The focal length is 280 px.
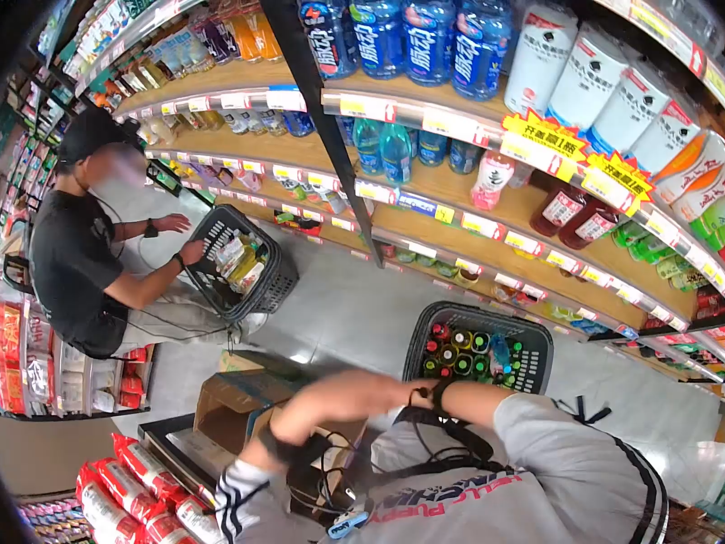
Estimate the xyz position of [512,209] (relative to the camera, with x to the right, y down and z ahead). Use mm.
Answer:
(355, -154, 584)

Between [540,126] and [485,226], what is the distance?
1.087 feet

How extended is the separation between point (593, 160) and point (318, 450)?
904 millimetres

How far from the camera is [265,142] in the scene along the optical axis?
771 mm

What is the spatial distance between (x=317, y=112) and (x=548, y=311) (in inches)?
49.92

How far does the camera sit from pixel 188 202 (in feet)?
5.922

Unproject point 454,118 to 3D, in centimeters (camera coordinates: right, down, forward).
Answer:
(12.9, -22.5, 34.4)

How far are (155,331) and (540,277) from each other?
1536 millimetres

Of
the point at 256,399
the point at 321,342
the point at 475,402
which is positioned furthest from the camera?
the point at 321,342

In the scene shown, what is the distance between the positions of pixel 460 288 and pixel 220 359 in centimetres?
122.6

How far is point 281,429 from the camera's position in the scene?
0.293 meters

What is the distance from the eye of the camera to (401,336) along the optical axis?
4.412 ft

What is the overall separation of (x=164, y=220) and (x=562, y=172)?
132.7cm

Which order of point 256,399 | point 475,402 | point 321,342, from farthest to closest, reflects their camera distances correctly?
point 321,342
point 256,399
point 475,402

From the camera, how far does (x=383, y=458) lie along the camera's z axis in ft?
1.549

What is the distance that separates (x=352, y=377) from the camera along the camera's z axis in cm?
33.8

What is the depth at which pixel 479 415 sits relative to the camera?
36.9 centimetres

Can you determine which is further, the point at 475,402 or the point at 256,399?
the point at 256,399

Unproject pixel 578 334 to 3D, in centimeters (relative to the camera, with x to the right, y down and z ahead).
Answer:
(112.9, 32.1, 111.6)

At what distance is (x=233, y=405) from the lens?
2.289ft

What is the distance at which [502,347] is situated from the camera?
994 mm

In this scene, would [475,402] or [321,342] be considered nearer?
[475,402]
